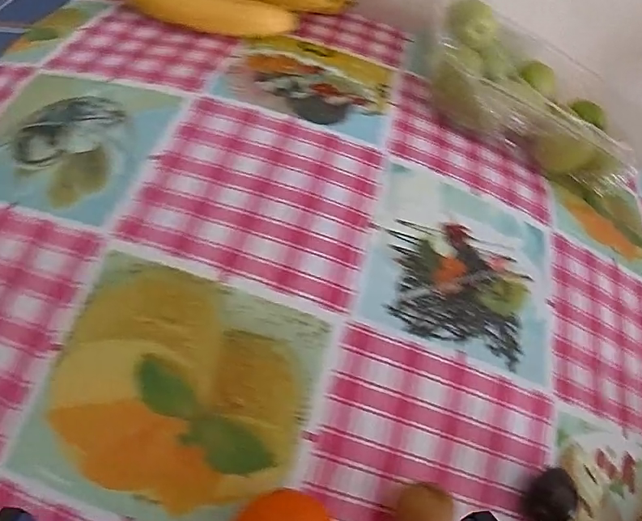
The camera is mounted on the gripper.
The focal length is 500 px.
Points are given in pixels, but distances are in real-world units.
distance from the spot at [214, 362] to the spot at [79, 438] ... 0.07 metres
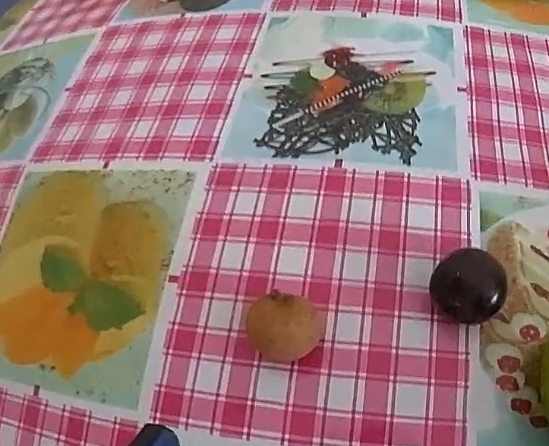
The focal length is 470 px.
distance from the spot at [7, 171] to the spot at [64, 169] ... 0.05 metres
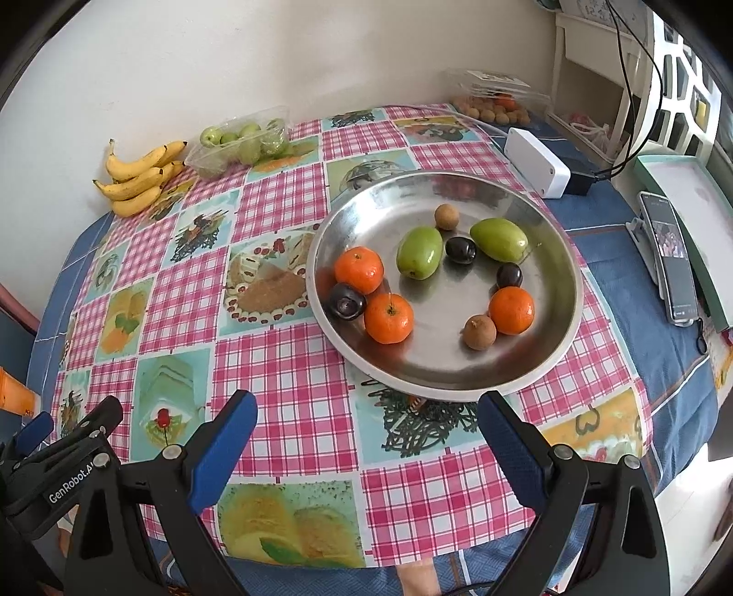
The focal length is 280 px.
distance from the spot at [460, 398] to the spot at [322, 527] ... 0.13 metres
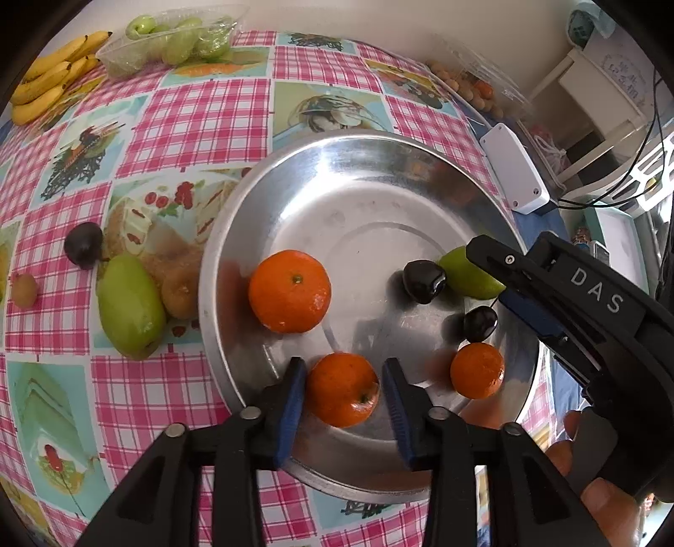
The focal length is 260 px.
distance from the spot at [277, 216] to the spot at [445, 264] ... 0.11 metres
